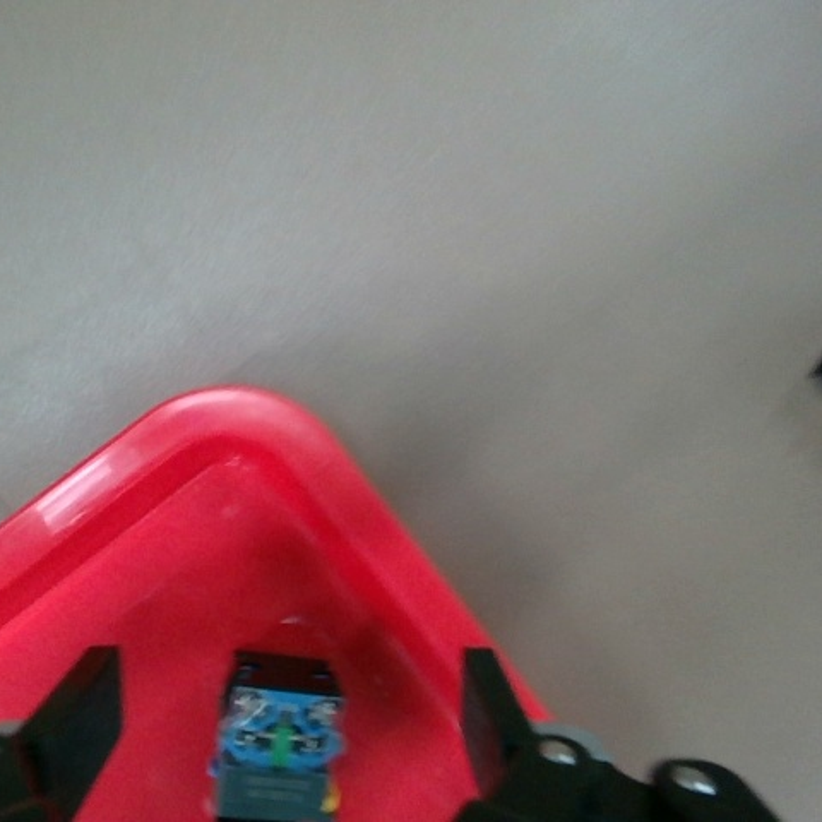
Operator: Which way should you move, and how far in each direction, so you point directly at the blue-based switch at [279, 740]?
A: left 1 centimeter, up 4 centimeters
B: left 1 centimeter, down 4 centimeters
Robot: B
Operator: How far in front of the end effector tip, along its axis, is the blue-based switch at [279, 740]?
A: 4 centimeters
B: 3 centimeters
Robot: B
